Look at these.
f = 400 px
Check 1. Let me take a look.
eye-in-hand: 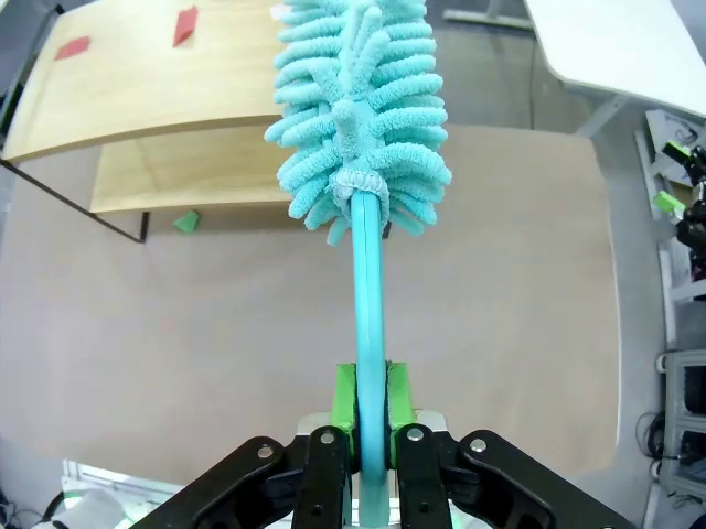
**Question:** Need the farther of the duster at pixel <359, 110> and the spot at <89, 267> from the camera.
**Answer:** The spot at <89, 267>.

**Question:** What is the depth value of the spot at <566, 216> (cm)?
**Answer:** Roughly 61.5 cm.

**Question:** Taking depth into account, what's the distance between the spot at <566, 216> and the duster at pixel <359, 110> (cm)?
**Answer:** Roughly 61.0 cm.

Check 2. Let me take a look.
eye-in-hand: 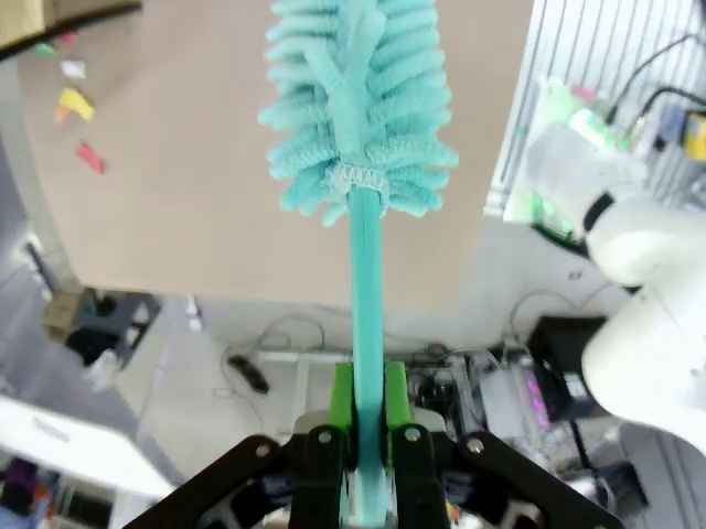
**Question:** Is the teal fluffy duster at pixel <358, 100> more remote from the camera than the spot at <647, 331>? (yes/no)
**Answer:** No.

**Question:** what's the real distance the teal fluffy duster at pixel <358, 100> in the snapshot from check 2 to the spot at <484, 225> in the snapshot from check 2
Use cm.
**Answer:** Roughly 148.4 cm.

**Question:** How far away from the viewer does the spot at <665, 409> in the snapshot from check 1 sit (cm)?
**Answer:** Roughly 133.2 cm.

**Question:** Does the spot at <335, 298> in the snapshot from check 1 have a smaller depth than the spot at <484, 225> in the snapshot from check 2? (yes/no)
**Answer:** Yes.

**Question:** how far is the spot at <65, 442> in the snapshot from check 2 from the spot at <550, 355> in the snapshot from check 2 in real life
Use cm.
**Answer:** Roughly 206.6 cm.

